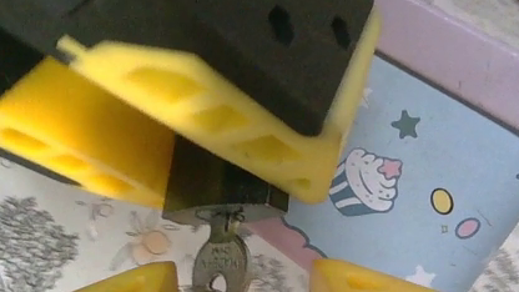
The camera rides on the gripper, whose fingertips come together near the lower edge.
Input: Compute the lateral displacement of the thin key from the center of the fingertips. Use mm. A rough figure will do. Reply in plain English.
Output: It comes to 4mm to the left.
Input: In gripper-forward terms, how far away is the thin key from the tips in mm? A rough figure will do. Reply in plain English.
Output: Looks like 10mm.
